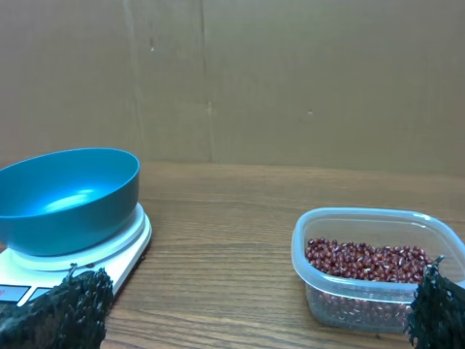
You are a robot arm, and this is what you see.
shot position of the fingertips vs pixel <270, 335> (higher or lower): higher
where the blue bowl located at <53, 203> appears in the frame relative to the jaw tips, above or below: above
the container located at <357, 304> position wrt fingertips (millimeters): right 76, then down 137, then forward 120
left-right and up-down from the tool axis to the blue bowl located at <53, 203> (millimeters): left 276, then down 132
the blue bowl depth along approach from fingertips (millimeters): 278
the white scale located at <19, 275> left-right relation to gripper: left
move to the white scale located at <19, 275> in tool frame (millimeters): left 255, then down 158, then forward 174
